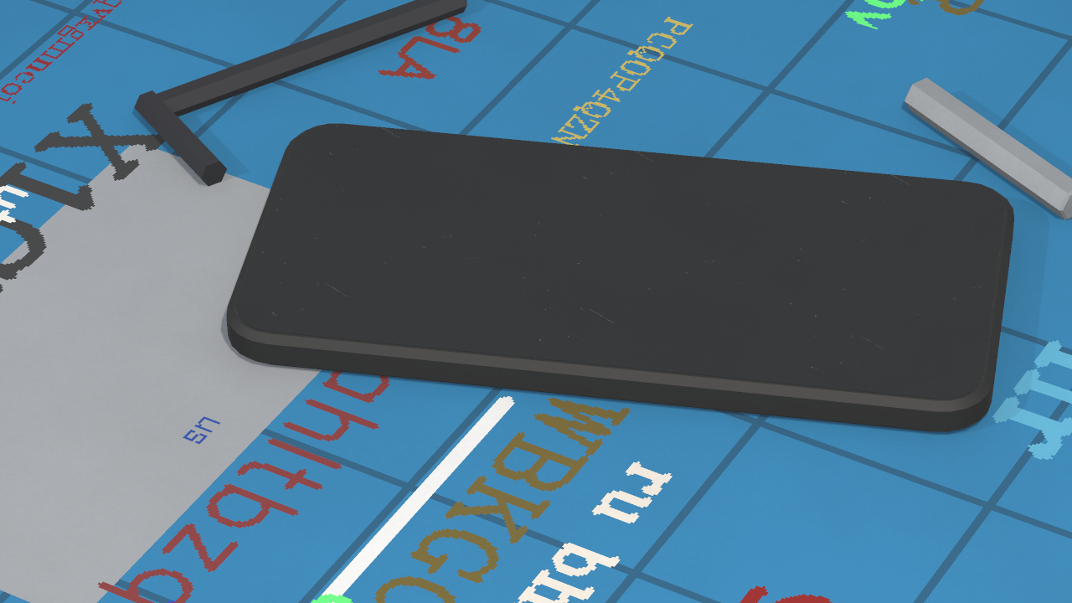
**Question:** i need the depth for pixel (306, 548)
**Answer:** 29.8 inches

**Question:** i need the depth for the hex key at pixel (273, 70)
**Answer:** 34.4 inches

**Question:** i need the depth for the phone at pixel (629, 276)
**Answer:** 31.8 inches

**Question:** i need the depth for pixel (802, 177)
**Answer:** 32.8 inches

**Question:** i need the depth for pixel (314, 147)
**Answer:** 33.2 inches

